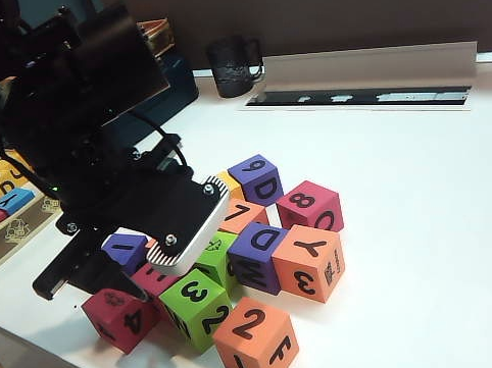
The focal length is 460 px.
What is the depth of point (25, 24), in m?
0.29
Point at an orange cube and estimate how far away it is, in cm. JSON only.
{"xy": [256, 344], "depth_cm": 38.4}
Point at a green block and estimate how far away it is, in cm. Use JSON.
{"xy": [197, 303], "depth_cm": 44.1}
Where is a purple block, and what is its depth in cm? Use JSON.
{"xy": [256, 243], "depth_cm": 48.5}
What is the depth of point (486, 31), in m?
0.71
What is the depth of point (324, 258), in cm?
44.0
